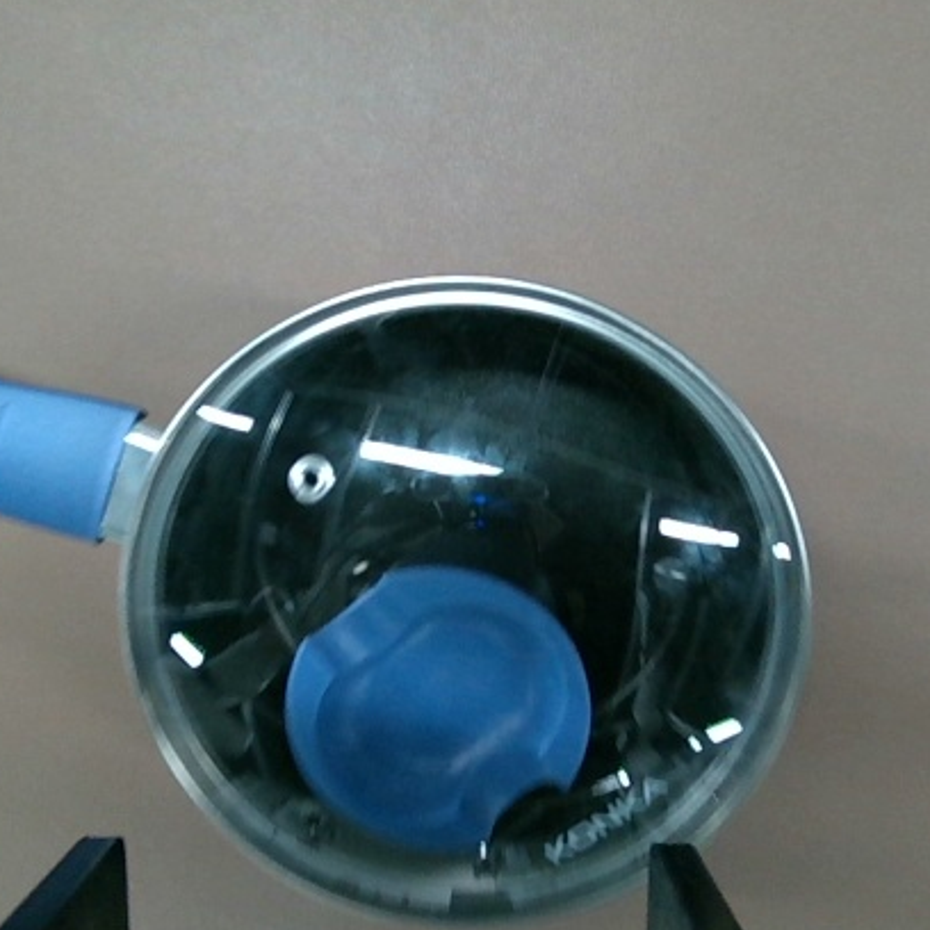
How wide does the blue knob near (436, 698) measure? Use cm. About 6.1 cm across.
The blue knob near (436, 698) is how far from the camera? Use cm. The depth is 17.8 cm.
